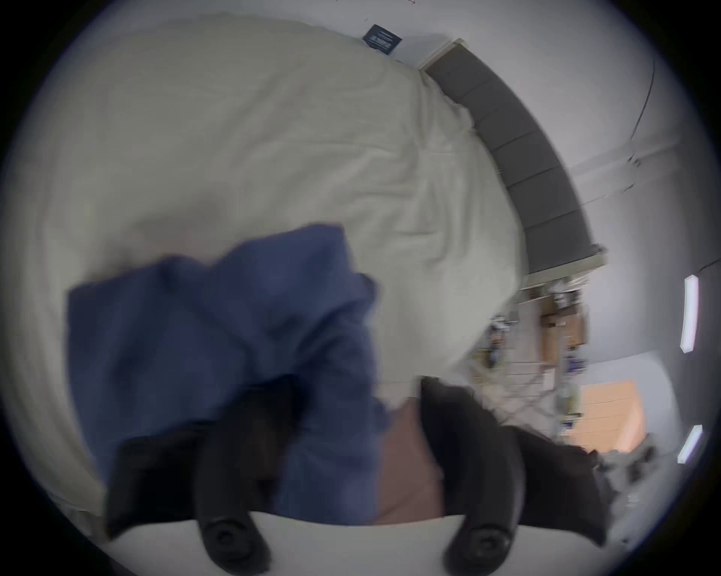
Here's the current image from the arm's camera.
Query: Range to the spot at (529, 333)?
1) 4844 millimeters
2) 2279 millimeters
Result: 2
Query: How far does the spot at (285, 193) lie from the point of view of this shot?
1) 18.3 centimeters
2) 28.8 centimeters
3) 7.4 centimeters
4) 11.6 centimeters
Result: 1
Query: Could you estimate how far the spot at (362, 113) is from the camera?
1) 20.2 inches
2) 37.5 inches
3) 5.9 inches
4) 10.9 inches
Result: 4
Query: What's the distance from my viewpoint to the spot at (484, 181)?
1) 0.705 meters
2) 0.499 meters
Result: 2
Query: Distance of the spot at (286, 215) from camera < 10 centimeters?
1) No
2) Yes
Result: 1
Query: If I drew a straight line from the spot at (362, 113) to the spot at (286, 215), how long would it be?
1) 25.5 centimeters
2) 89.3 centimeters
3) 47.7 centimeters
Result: 1
